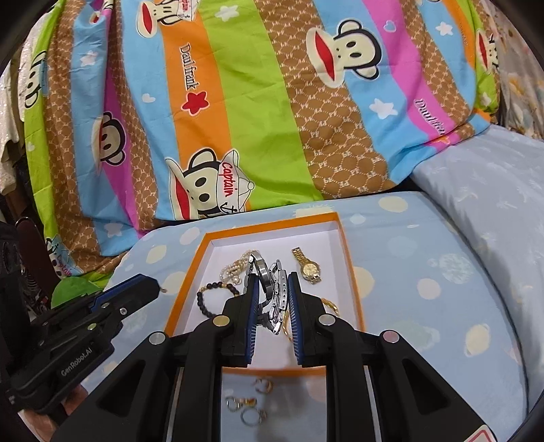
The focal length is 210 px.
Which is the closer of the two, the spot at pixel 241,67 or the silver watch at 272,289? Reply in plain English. The silver watch at 272,289 is in front.
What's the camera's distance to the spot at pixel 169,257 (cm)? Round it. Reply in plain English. Somewhere near 36 cm.
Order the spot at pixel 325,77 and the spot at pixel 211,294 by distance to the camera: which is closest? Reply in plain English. Looks like the spot at pixel 211,294.
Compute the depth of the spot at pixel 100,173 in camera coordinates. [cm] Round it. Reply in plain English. Around 47 cm.
